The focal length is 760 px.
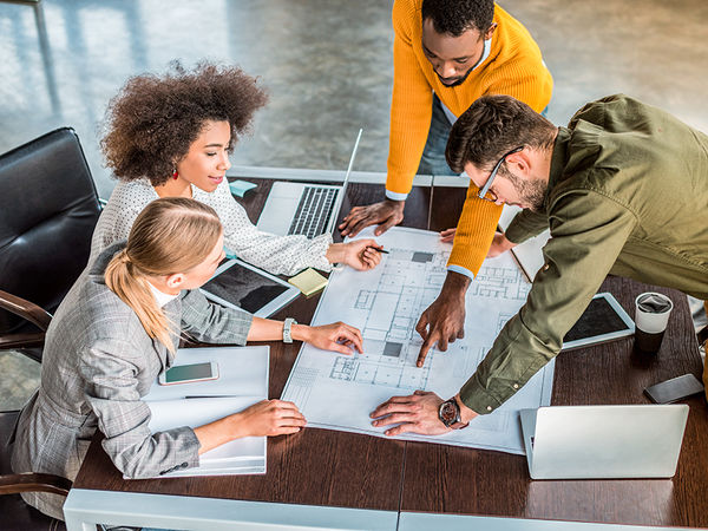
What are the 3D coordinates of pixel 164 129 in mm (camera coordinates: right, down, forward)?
(-513, -369, 2070)

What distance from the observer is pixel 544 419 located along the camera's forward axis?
1408 mm

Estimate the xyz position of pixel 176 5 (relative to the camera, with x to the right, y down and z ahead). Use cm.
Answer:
(-150, -219, 644)

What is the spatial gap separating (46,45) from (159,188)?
14.5 feet

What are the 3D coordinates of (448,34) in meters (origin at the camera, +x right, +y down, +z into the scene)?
(0.23, -0.57, 1.87)

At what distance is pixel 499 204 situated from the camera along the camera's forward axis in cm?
190

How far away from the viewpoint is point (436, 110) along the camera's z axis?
2.70m

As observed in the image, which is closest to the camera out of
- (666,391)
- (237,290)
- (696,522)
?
(696,522)

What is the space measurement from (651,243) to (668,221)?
8 cm

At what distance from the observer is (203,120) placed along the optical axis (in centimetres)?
212

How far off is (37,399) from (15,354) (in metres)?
1.44

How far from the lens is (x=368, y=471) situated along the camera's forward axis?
1.52m

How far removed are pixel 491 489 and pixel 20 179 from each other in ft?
5.09

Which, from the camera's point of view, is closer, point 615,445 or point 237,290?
point 615,445

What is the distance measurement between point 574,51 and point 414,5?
3784 millimetres

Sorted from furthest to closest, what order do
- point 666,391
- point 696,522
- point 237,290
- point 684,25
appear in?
1. point 684,25
2. point 237,290
3. point 666,391
4. point 696,522

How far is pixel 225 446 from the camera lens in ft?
5.21

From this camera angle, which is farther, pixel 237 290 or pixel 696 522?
pixel 237 290

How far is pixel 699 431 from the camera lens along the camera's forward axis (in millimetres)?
1584

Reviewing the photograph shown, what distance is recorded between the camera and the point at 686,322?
6.10ft

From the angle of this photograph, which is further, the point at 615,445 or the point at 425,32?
the point at 425,32

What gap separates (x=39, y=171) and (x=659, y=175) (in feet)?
5.49

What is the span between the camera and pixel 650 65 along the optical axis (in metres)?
5.38
